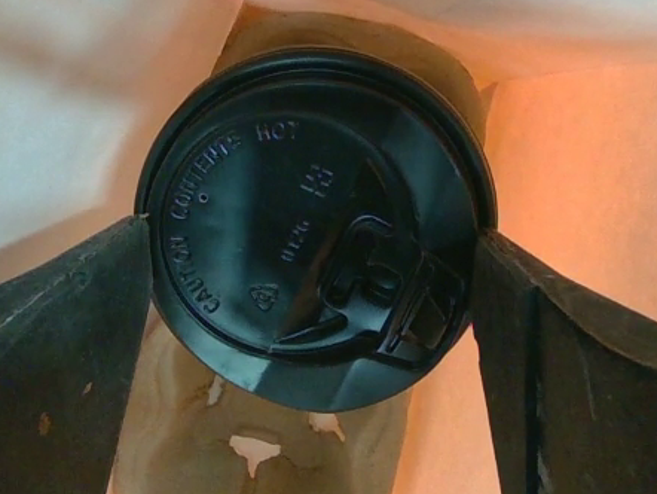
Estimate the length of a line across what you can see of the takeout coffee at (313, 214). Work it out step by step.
Physical size ≈ 8.2 cm
Edges: (265, 398), (356, 54)
Size in pixels = √((356 − 265)² + (398 − 54)²) = 356 px
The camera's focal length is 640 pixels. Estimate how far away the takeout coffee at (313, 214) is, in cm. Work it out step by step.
Depth = focal length × physical size / size in pixels = 640 × 8.2 / 356 = 14.7 cm
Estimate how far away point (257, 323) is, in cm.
14.5
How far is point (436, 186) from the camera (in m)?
0.142
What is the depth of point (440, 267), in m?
0.143
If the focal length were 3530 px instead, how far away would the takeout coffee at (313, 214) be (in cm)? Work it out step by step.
Depth = focal length × physical size / size in pixels = 3530 × 8.2 / 356 = 81.3 cm
